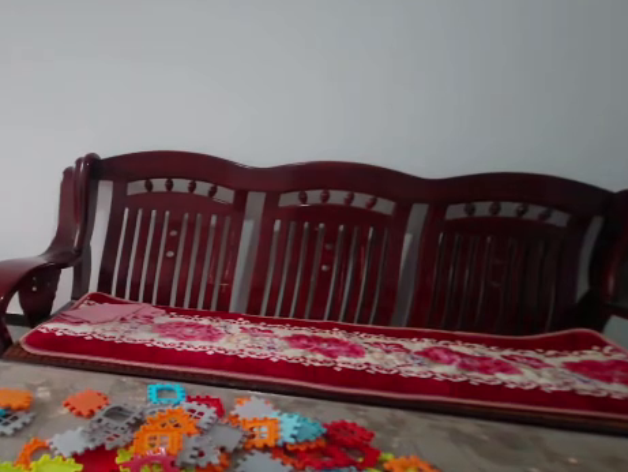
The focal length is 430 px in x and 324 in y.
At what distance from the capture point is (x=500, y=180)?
62.24 inches

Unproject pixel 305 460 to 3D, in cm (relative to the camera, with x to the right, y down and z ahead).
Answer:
(-0.7, 33.2, 46.9)

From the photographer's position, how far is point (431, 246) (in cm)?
152.4

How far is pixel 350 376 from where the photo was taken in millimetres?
954

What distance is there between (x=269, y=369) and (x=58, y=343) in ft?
1.575

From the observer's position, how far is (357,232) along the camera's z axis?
1.488 m

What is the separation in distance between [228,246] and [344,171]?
46.3 centimetres

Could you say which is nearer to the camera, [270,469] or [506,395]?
[270,469]

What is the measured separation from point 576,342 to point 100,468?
1.537m

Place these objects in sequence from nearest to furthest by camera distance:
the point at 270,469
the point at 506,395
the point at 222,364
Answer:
1. the point at 270,469
2. the point at 222,364
3. the point at 506,395

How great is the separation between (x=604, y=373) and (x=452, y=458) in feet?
3.092

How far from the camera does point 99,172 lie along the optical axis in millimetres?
1320

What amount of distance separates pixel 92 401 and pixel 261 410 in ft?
0.737

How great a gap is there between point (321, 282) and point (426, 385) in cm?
55.0

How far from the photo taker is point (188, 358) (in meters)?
0.876

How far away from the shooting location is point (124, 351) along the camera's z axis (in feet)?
2.795

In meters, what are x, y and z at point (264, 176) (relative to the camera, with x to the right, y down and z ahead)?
(-0.164, -0.250, 1.415)

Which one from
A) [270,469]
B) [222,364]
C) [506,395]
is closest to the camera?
[270,469]

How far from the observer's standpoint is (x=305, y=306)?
56.17 inches

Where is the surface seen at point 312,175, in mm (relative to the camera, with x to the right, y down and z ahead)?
(-19, -247, 1434)

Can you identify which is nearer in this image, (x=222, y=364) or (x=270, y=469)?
(x=270, y=469)

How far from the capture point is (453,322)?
153.6 cm
